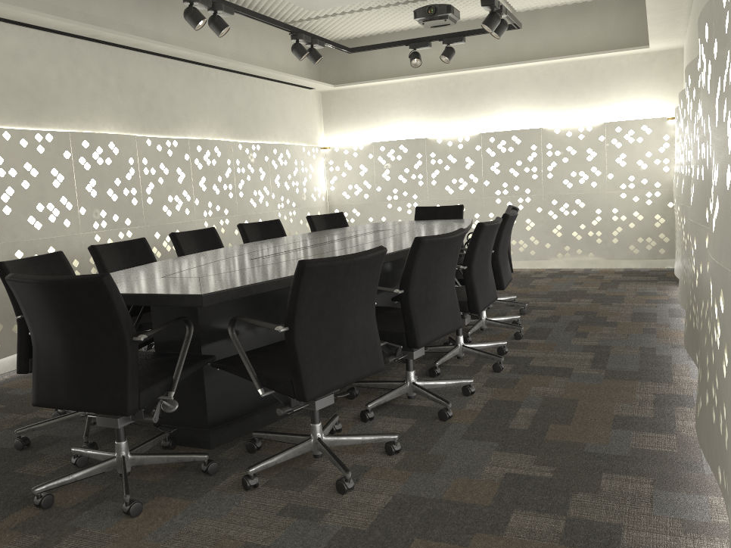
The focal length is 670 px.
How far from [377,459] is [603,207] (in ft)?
15.7

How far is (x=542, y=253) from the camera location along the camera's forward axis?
22.1 ft

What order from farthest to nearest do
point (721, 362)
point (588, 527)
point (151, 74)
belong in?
point (151, 74) > point (588, 527) > point (721, 362)

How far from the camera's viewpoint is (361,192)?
7.40m

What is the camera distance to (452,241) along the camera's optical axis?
9.06 feet

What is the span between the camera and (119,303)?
2013 millimetres

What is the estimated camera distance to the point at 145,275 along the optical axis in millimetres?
2693

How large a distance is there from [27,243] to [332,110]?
14.0 ft

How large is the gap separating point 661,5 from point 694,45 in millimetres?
402

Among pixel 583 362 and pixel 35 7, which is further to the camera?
pixel 35 7

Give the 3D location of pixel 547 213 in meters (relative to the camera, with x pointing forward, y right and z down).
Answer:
(6.65, 1.80, -0.60)

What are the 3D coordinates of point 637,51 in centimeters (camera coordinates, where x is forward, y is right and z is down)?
(615, 250, -204)

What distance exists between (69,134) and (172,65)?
1.30 metres

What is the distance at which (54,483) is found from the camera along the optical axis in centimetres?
216

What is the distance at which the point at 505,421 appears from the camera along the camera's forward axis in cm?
267

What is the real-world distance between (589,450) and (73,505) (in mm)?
1739

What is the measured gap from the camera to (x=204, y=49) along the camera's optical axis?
5.64 m

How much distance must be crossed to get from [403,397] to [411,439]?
50 centimetres

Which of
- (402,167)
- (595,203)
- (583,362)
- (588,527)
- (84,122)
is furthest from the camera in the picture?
(402,167)

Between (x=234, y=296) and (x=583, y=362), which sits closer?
(x=234, y=296)

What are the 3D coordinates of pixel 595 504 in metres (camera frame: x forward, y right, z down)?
(1.97, 0.68, 0.68)

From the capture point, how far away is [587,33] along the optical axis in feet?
21.0
